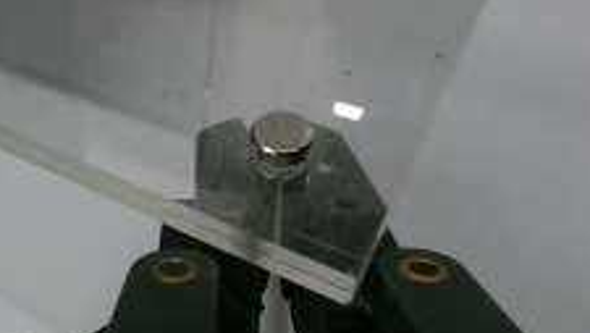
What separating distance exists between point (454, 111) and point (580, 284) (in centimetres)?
4.6

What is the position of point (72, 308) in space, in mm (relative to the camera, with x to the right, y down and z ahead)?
(-50, 32, 124)

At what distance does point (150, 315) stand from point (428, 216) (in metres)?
0.09

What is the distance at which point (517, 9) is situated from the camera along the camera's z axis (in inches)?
6.52

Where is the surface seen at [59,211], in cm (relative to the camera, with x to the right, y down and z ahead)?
(-5.9, 1.1, 13.7)

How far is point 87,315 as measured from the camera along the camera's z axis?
123mm

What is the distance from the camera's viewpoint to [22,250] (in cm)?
13.2

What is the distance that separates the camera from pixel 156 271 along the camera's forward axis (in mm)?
71

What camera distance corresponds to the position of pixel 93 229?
0.13 m

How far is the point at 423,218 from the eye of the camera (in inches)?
5.23

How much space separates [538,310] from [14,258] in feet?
0.38

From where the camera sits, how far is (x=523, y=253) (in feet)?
0.42

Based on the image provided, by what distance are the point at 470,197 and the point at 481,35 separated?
50 millimetres

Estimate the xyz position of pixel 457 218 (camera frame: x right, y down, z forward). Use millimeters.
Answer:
(35, 11, 133)

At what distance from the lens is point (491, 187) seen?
0.14 metres

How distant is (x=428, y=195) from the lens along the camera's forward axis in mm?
136
